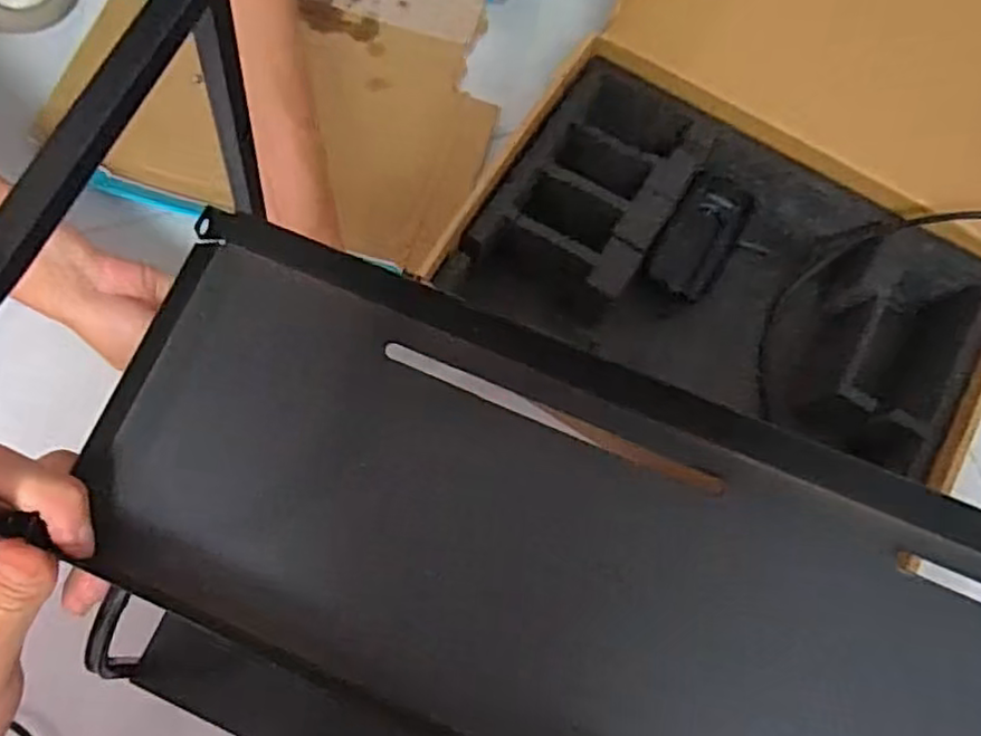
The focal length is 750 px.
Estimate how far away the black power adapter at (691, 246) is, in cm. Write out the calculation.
Opposite edges: (731, 180), (664, 296)
Physical size ≈ 10.3 cm
Apparent size = √((731 - 664)² + (296 - 180)²) = 134 px
Depth = focal length × physical size / apparent size = 750 × 10.3 / 134 = 57.6 cm
